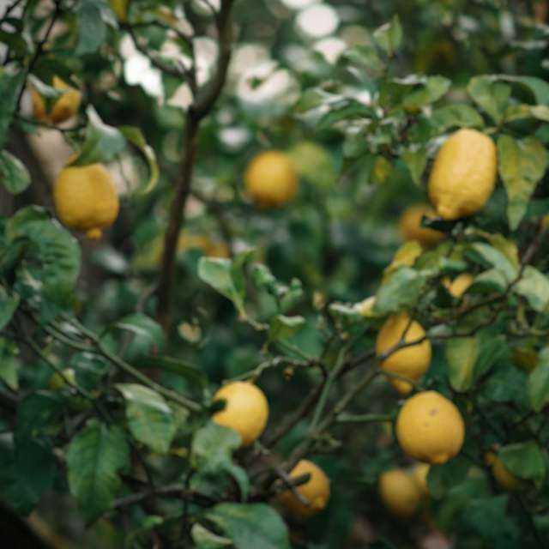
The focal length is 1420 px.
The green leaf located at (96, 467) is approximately 0.06 m in width.
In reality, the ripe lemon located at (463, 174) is 0.06 m wide.
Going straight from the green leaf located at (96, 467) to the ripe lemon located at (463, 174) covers 0.45 m.
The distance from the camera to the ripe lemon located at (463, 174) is 1.36 m.
